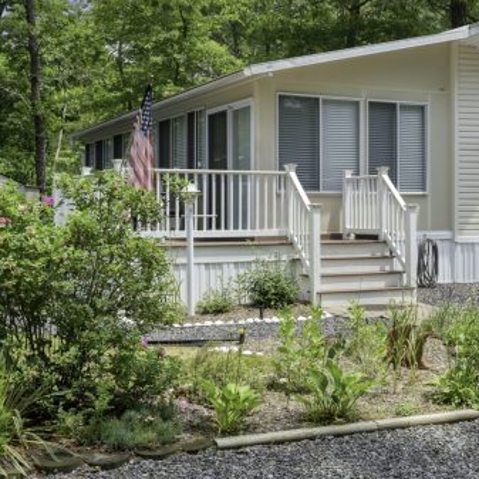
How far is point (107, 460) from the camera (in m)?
4.312
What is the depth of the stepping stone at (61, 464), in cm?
424.6
